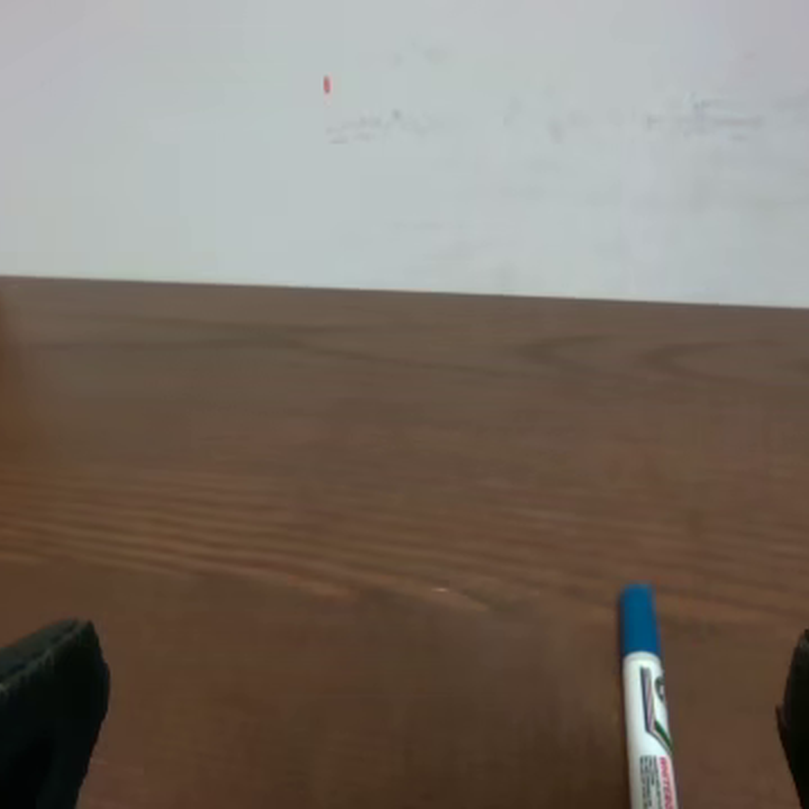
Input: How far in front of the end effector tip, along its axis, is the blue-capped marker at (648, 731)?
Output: 10.4 centimetres.
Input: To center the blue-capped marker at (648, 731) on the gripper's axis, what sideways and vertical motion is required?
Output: 7.3 centimetres to the right, 13.8 centimetres down.
